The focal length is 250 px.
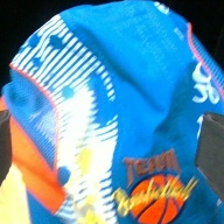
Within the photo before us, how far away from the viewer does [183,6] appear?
141.3 cm

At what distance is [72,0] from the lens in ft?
3.68

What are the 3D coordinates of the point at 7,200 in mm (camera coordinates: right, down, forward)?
(-155, 131, 357)

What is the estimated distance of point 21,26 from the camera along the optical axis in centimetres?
106.1

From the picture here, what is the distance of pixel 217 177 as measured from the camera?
0.09 m

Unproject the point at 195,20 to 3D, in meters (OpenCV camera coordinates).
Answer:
(0.440, -0.492, 1.433)

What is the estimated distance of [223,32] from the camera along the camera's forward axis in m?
1.40

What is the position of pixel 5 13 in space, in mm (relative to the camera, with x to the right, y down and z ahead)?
(-437, -404, 992)

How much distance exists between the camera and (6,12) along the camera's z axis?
99.3 centimetres

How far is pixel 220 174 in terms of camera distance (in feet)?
0.30

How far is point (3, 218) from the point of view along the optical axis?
333 mm

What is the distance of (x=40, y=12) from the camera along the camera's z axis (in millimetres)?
1070

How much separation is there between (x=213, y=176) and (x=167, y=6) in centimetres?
142.2
